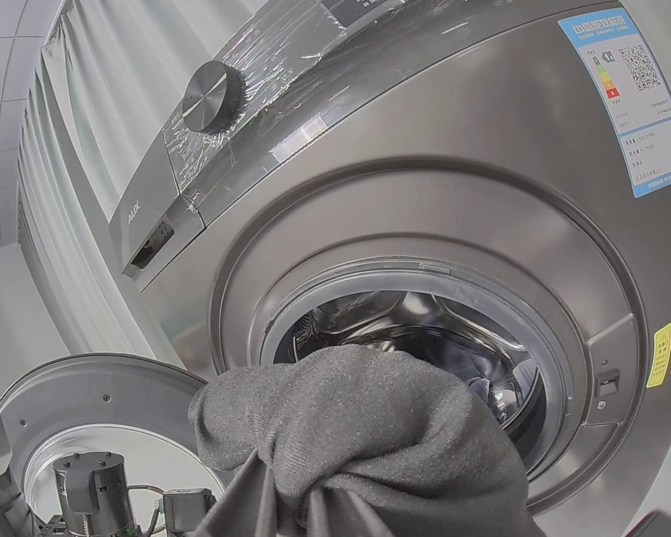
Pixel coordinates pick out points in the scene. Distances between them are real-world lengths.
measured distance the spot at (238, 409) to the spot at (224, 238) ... 0.191 m
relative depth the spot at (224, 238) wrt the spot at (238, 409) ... 0.159 m
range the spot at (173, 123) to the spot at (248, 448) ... 0.284 m
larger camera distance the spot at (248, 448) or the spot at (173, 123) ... the spot at (173, 123)
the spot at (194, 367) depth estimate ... 0.346 m
